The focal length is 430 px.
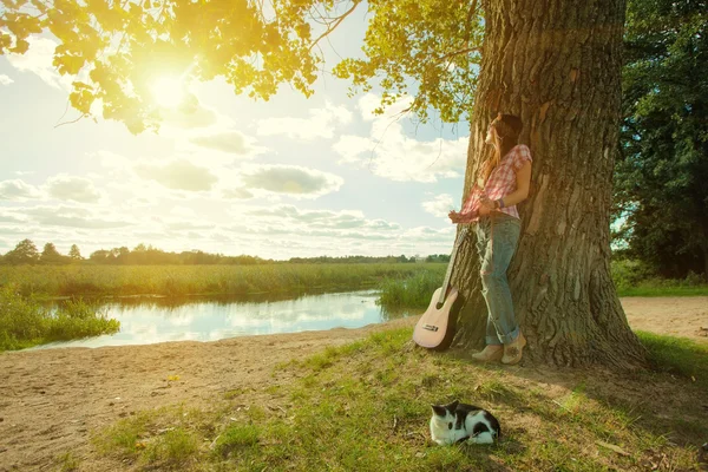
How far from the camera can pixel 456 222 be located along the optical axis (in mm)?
3600

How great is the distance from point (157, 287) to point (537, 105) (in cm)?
1772

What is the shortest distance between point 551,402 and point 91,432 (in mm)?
3104

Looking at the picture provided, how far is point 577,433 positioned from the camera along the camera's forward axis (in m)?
2.52

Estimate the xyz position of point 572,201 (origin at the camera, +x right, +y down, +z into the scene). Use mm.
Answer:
(1825, -290, 3580)

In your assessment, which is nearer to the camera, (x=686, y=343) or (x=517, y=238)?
(x=517, y=238)

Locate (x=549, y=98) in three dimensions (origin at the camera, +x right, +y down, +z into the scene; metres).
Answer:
(1.62, -1.14, 3.57)

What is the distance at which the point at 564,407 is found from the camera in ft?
8.99

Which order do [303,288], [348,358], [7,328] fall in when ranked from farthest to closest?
[303,288]
[7,328]
[348,358]

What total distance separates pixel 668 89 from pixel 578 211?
10.2 meters

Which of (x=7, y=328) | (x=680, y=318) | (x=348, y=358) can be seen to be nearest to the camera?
(x=348, y=358)

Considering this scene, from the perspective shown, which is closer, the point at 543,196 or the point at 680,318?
the point at 543,196

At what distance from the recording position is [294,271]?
2281 cm

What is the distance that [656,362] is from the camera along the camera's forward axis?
11.9ft

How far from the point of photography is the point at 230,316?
12.3 meters

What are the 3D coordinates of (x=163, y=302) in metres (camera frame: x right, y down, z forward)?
(-6.96, 2.43, 15.68)

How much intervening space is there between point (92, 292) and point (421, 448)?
60.4 ft

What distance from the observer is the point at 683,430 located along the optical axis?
2.59 metres

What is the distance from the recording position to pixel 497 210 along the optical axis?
3.30 metres

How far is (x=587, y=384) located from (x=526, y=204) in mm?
1437

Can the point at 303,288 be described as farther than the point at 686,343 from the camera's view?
Yes

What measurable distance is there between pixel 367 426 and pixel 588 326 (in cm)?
208

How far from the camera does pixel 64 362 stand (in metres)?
5.59
